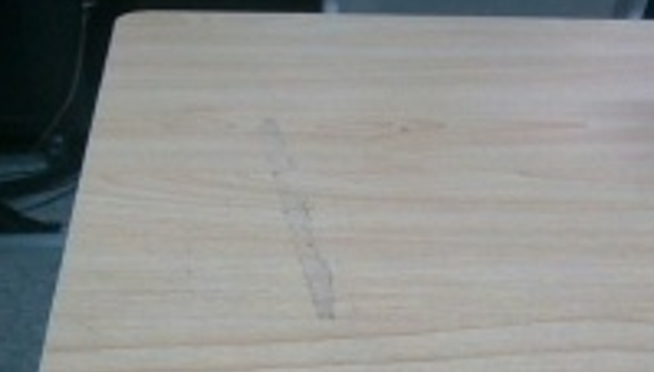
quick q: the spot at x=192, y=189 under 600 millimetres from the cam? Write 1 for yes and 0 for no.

1

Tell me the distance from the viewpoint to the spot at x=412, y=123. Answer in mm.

394 millimetres

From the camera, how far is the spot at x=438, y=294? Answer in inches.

10.7 inches

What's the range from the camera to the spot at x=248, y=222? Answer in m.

0.304 metres

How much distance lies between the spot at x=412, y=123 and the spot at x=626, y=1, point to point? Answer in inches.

49.3 inches

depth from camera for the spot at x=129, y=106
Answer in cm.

38.8 centimetres

